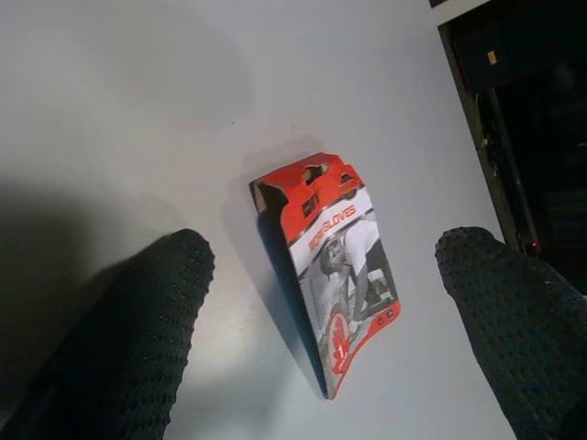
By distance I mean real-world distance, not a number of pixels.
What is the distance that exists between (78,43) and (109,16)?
1.4 cm

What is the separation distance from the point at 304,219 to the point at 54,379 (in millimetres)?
97

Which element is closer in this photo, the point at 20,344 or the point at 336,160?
the point at 20,344

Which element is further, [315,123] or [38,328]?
[315,123]

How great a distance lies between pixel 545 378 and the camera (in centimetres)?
6.2

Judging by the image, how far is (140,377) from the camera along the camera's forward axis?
6.2 cm

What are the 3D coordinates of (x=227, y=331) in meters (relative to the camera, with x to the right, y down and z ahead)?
(-0.022, 0.036, 0.120)

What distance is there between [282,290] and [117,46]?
0.100 metres

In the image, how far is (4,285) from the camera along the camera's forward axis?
0.074 metres

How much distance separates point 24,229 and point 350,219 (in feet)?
0.419

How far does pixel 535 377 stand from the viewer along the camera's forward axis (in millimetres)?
63

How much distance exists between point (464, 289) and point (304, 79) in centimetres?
14.1

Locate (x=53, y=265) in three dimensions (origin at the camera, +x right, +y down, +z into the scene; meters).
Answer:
(-0.054, 0.010, 0.082)

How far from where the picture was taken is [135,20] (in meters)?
0.110

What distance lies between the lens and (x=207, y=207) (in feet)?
0.401

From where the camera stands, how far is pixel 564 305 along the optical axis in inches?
2.53

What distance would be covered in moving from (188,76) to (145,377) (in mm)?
97

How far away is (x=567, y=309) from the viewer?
0.063 metres

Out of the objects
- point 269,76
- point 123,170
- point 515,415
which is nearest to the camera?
point 515,415

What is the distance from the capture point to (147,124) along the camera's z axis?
10.8 centimetres

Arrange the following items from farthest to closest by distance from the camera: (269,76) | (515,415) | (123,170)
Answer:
(269,76) > (123,170) > (515,415)

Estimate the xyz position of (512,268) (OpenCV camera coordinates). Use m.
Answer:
(0.044, 0.010, 0.075)

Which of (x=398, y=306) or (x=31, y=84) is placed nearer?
(x=31, y=84)
